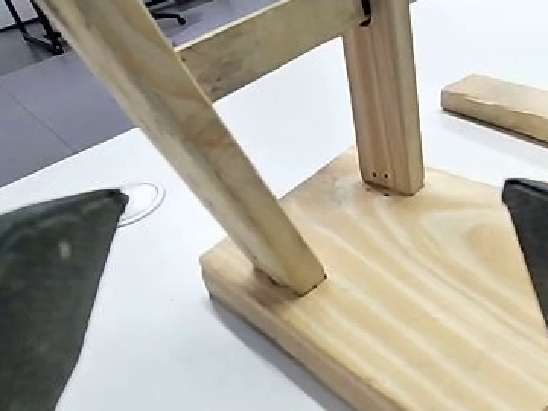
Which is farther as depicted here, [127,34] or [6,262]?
[127,34]

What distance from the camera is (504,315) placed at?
19.1 centimetres

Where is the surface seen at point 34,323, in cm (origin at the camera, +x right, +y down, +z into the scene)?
(-3.4, 1.7, 6.8)

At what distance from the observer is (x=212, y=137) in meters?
0.167

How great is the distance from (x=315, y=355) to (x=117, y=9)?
15.3 cm

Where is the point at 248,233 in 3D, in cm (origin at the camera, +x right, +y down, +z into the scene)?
(-1.0, 1.2, 19.5)

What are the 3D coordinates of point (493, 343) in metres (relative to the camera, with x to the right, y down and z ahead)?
(0.086, 0.053, 0.183)

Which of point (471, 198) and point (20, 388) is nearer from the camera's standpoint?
point (20, 388)

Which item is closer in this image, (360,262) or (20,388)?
(20,388)

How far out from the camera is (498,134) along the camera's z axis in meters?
0.343

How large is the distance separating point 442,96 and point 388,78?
17.7cm

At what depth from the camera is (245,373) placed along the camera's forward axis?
231 millimetres

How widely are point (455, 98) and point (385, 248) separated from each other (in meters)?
0.195

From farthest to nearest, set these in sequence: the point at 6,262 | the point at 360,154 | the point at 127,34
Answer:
the point at 360,154 → the point at 127,34 → the point at 6,262

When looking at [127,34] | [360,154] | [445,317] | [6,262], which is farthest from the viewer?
[360,154]

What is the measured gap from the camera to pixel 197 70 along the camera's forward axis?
0.573ft

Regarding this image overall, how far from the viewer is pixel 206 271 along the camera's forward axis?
252 millimetres

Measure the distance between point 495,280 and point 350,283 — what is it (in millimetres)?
64

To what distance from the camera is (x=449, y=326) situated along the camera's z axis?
19.3cm

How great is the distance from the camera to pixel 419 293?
210 mm

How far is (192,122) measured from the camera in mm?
160

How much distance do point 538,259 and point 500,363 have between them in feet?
0.356

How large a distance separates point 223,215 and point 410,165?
11.8cm
